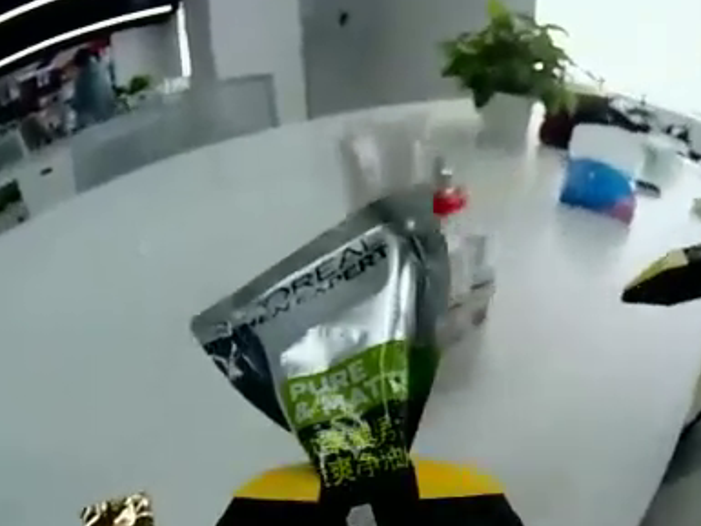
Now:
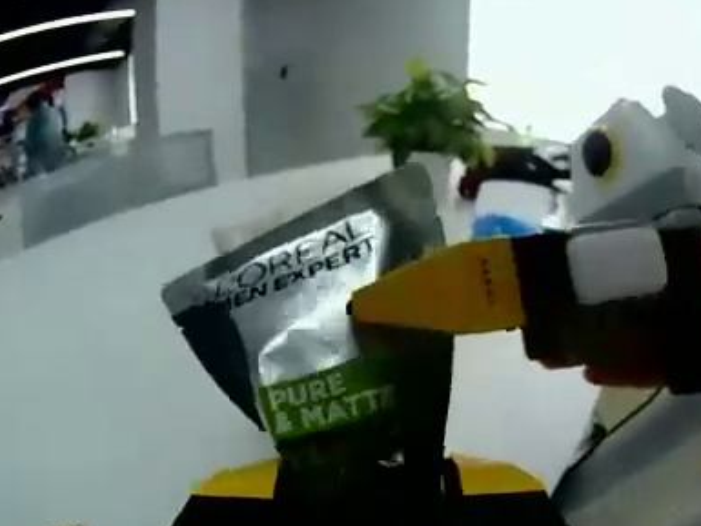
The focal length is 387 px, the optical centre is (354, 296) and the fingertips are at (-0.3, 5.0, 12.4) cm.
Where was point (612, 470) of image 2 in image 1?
out of view
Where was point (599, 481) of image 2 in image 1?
out of view
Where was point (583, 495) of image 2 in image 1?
[693, 461]
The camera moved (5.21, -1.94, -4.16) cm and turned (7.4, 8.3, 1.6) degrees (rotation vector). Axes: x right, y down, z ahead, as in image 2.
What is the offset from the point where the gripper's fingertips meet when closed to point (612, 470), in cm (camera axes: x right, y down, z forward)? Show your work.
Match in image 1: out of view, so can't triangulate
Depth ≈ 24.2 cm
Right of the camera ≈ 21.3 cm
Down from the camera ≈ 14.3 cm
From the fingertips = (right, down, depth) − fingertips = (21.3, 14.3, 24.2) − (-0.3, 5.0, 12.4) = (21.6, 9.3, 11.8) cm
Between the fingers? no
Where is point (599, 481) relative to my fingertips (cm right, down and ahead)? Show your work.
Match in image 1: out of view, so can't triangulate
Depth ≈ 24.5 cm
Right of the camera ≈ 20.3 cm
Down from the camera ≈ 15.3 cm
From the fingertips = (right, down, depth) − fingertips = (20.3, 15.3, 24.5) − (-0.3, 5.0, 12.4) = (20.6, 10.3, 12.1) cm
Between the fingers? no
